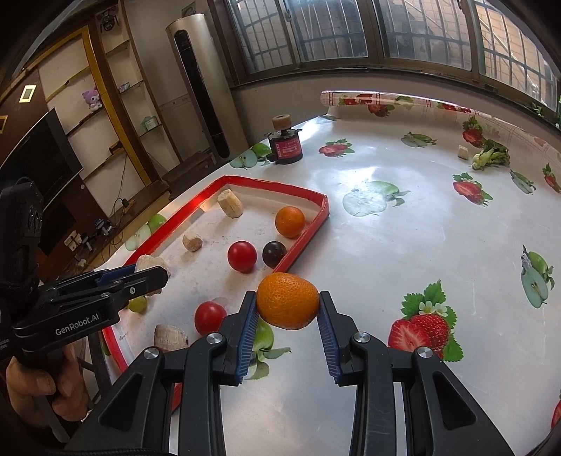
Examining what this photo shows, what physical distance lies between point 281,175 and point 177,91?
209.6cm

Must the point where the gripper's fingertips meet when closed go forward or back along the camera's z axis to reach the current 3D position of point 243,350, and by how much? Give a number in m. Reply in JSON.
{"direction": "back", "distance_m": 0.051}

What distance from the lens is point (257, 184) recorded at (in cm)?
31.6

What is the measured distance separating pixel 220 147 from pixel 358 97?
1.688 meters

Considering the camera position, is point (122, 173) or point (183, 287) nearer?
point (183, 287)

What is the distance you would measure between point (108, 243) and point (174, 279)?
1613 millimetres

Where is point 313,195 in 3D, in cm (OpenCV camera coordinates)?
(3.4, -5.7, 26.0)

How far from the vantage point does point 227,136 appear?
1777mm

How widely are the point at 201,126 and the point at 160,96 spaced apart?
56.6 cm

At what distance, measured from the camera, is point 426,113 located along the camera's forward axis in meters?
0.381

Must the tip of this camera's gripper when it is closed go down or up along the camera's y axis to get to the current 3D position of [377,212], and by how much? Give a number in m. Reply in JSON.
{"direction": "up", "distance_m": 0.073}

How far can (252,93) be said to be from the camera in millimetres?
1623

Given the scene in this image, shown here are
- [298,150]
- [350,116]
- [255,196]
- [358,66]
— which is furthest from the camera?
[358,66]

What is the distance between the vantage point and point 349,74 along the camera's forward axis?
1022 mm

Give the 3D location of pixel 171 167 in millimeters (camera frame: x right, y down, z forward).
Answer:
(-1144, -737, 1841)

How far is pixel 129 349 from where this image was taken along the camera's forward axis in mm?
187

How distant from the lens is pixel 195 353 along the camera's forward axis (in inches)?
2.67

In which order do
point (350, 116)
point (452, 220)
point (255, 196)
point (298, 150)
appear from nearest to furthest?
point (452, 220) → point (255, 196) → point (298, 150) → point (350, 116)

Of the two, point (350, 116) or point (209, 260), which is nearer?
point (209, 260)

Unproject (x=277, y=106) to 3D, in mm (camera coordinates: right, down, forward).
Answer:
(-74, -1156, 1583)

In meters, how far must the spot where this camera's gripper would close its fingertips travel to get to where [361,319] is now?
0.083

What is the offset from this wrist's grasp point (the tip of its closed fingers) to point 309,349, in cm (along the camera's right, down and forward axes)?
(1.8, 5.4, 3.6)

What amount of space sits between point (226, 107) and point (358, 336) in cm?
206.4

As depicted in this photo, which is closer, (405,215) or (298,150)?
(405,215)

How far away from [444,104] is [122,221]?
2.044 m

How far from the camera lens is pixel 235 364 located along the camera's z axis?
69 millimetres

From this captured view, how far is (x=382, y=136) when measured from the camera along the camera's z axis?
0.408 m
